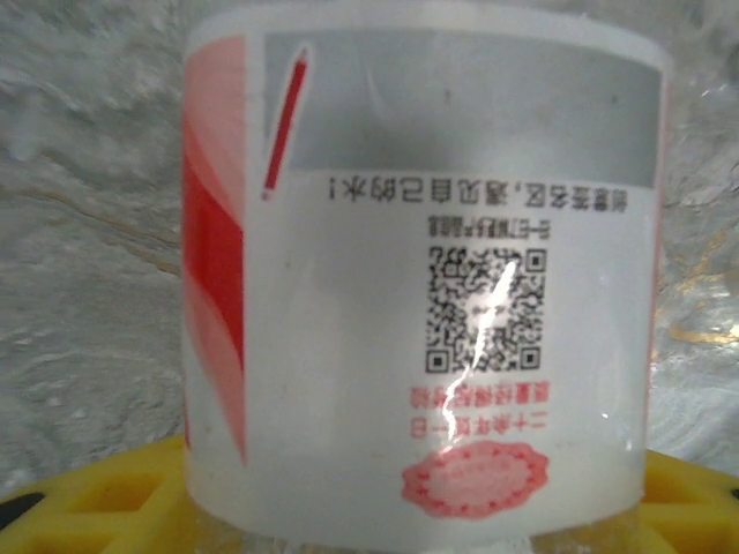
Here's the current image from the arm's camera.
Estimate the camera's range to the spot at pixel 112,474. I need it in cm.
The camera is 6.9cm from the spot at pixel 112,474.

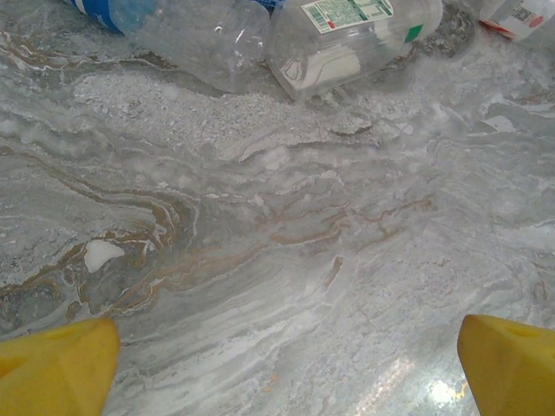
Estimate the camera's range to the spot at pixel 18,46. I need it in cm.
The camera is 23.7cm from the spot at pixel 18,46.

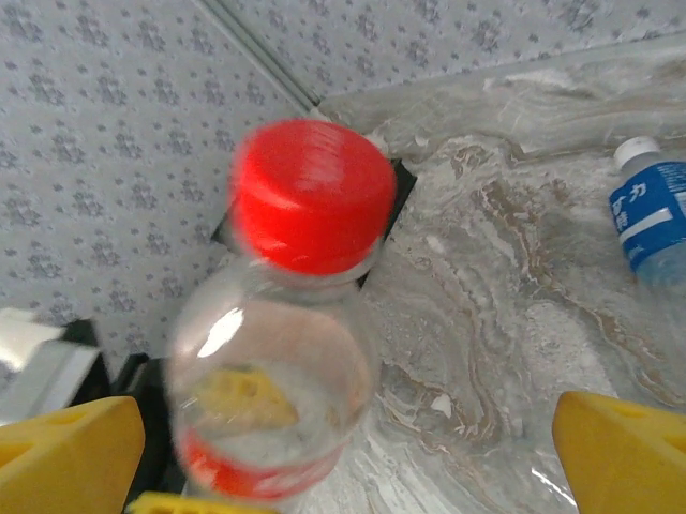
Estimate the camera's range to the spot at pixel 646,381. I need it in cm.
The camera is 29.4cm from the spot at pixel 646,381.

